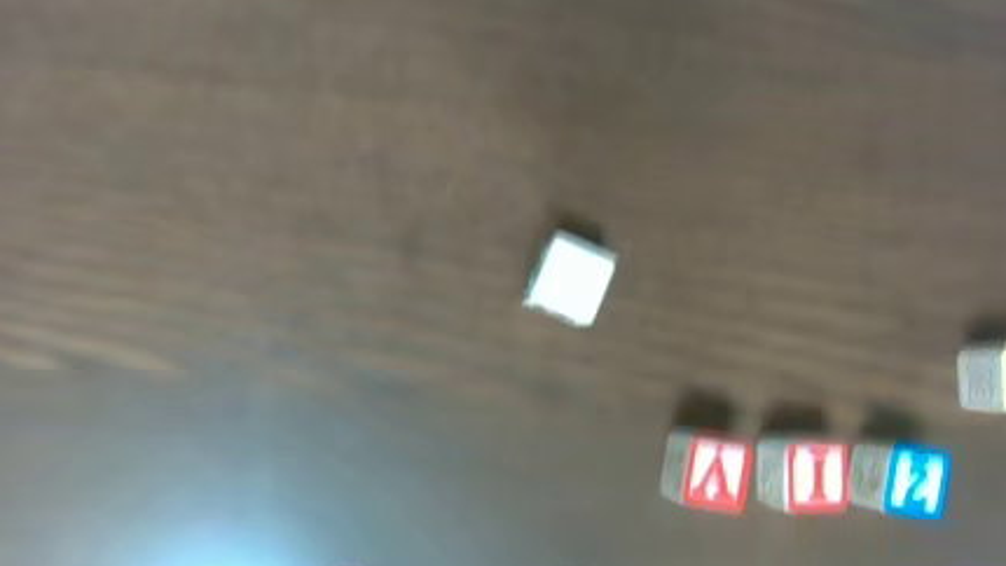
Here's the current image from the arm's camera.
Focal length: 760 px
How broad is the white cube at (x=574, y=272)?
=> About 3.2 centimetres.
depth from camera for the white cube at (x=574, y=272)
=> Around 34.1 centimetres.
